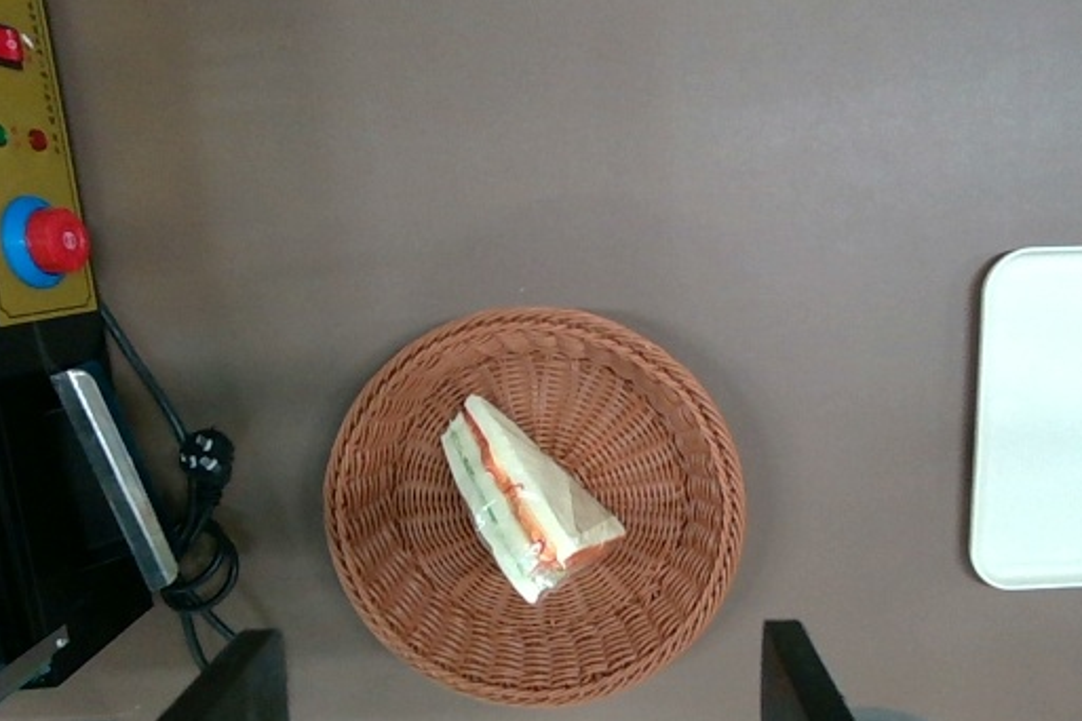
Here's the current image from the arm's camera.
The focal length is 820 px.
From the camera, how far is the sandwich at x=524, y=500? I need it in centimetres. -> I'd estimate 52 cm.
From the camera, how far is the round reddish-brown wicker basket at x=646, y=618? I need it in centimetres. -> I'd estimate 61 cm.
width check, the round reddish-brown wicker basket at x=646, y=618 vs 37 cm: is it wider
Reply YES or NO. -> NO.
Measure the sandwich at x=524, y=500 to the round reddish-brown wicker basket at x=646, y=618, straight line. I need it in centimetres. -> They're about 16 cm apart.
